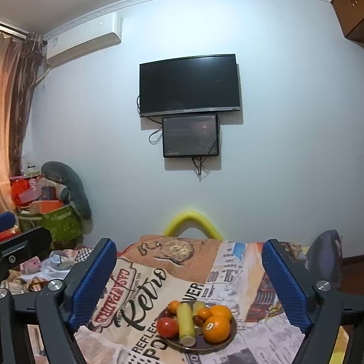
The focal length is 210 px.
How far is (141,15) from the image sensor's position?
4.695ft

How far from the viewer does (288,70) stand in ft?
4.21

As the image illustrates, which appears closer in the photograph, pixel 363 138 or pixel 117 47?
pixel 363 138

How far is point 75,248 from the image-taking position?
1.72 m

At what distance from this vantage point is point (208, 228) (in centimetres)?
153.0

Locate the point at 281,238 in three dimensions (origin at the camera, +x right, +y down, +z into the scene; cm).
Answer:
(75.9, 43.4, 146.3)

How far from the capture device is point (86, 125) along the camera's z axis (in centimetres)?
165.8

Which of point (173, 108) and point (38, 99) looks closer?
point (173, 108)

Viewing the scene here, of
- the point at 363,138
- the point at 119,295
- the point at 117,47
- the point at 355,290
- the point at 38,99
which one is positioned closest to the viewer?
the point at 119,295

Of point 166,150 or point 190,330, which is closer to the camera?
point 190,330

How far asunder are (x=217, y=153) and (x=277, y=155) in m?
0.44

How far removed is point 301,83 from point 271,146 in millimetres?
561

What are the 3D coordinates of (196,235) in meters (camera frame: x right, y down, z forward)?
(0.108, 0.406, 1.567)

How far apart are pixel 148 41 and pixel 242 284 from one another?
70.11 inches

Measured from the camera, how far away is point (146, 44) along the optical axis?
146.7 centimetres

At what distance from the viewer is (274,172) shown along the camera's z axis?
1.41 meters

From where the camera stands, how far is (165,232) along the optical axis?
1588 millimetres

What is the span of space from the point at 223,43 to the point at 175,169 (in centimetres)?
105.9

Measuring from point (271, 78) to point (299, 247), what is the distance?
1186 millimetres

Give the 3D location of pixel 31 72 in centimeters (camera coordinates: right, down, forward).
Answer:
(-156.7, -114.6, 156.7)

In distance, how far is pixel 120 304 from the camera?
51.7 cm

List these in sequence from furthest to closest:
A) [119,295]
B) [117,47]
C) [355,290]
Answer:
[117,47]
[355,290]
[119,295]

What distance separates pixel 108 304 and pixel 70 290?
53.5 cm
